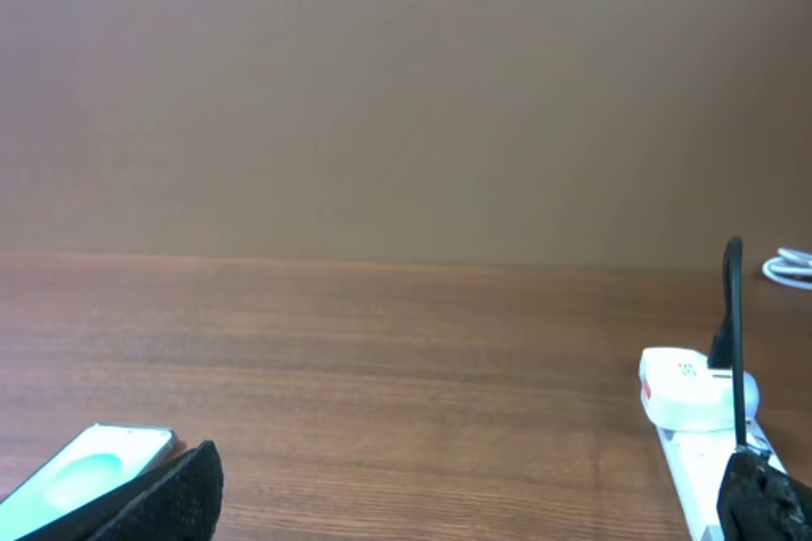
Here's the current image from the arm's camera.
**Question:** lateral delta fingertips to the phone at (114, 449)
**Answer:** 240 millimetres left.

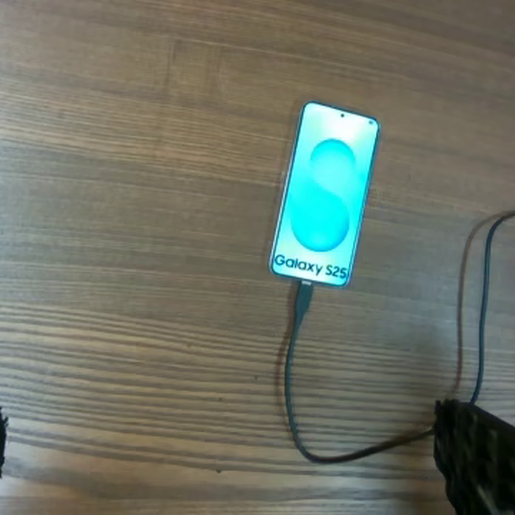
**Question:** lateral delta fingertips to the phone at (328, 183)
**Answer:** 83 millimetres right.

